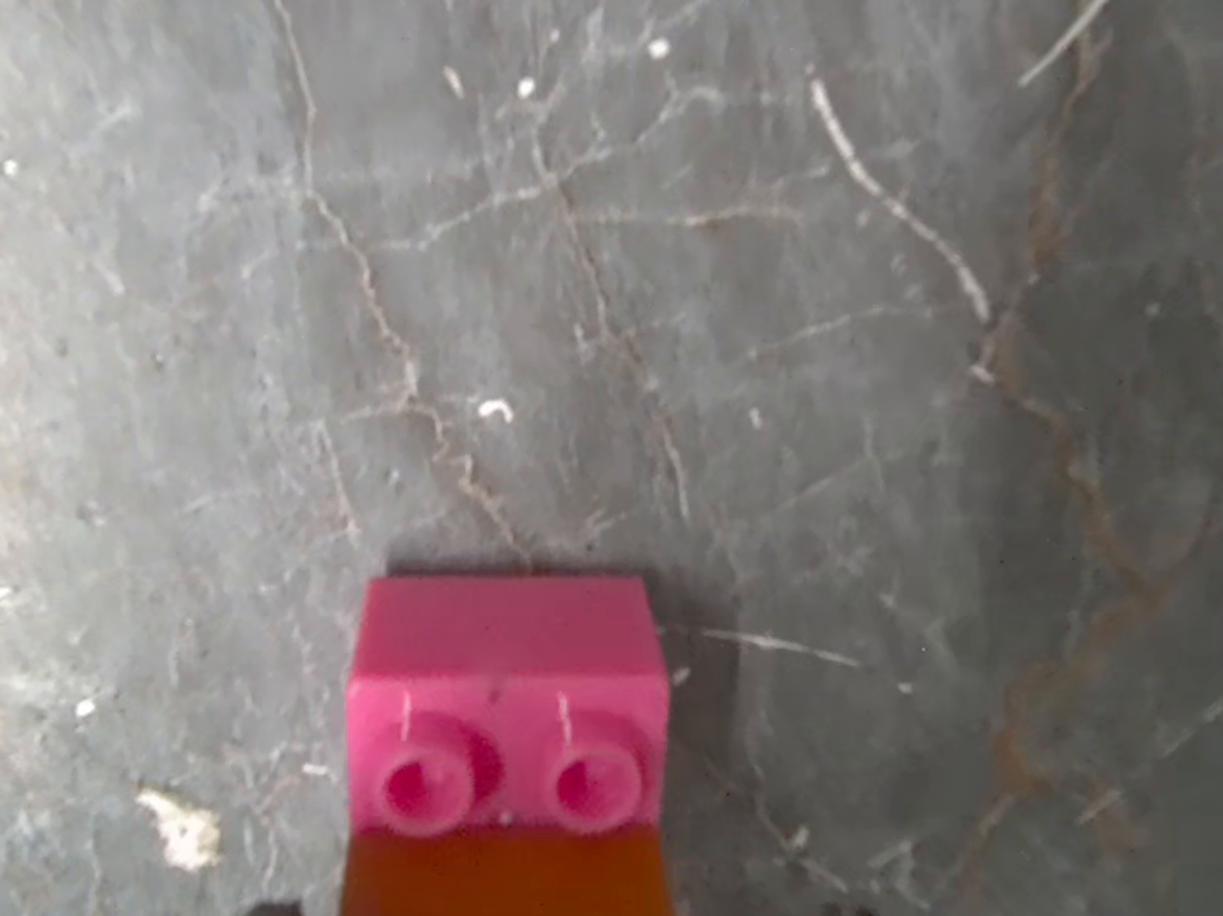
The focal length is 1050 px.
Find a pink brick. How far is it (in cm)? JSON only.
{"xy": [511, 688], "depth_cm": 9.6}
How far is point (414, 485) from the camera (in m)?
0.12
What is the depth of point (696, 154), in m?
0.11
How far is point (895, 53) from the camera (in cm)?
11.3
